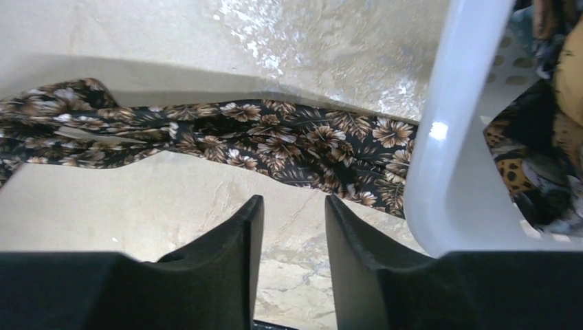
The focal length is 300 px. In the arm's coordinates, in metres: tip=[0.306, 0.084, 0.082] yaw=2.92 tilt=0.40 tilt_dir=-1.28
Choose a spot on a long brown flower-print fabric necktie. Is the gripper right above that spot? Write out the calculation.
Long brown flower-print fabric necktie: at (333, 151)
Where the gripper would land: (315, 140)
Error right in the image ≈ 0.013 m
Error up in the image ≈ -0.008 m
Image right, in the arm's axes = (cos(yaw), sin(yaw)) = (cos(2.92), sin(2.92)) = (-0.976, 0.220)
Image up, in the arm's axes = (-sin(yaw), cos(yaw)) = (-0.220, -0.976)
Move = error right × image right + error up × image up = 0.013 × (-0.976, 0.220) + (-0.008) × (-0.220, -0.976) = (-0.011, 0.011) m
Target = tip + move = (0.306, 0.084) + (-0.011, 0.011) = (0.295, 0.095) m
Distance to move = √((-0.011)² + 0.011²) = 0.016 m
Lined up (within 0.02 m)? 0.016 < 0.02, so yes
